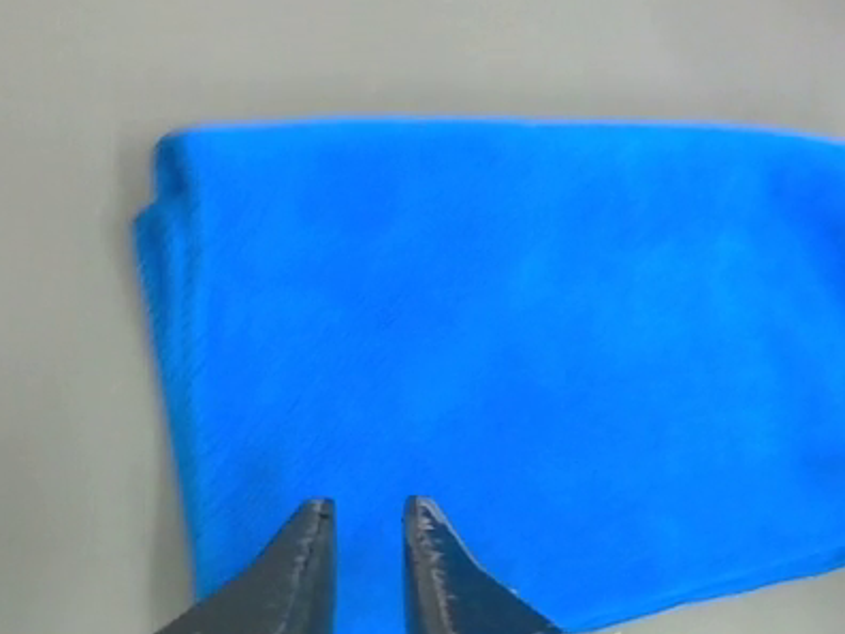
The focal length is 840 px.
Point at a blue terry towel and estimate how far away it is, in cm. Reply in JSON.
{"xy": [609, 340], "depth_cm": 30.0}
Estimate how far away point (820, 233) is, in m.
0.34
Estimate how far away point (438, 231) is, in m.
0.28
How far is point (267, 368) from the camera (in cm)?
25.1
